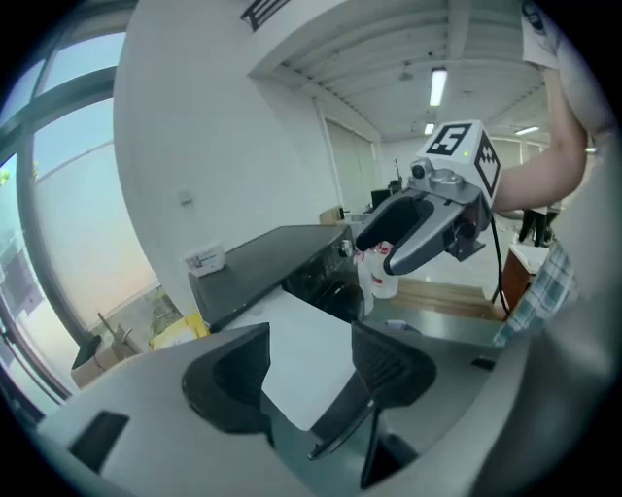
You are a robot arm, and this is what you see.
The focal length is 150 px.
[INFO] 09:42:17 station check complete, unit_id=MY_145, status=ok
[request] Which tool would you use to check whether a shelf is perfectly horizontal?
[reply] A spirit level
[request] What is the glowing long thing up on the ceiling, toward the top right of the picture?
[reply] It is a ceiling light.
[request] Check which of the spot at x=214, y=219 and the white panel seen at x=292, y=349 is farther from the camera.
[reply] spot at x=214, y=219
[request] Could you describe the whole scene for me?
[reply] This is a bright indoor room with white walls, large windows on the left and ceiling lights further back. A gripper in the foreground is at a flat white piece, near a dark boxy appliance. On the right, someone's arm reaches in beside a second gripper with black-and-white markers on it.
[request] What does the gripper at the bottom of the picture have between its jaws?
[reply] A flat white sheet or panel
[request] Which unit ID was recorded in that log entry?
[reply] The recorded unit ID is MY_145.
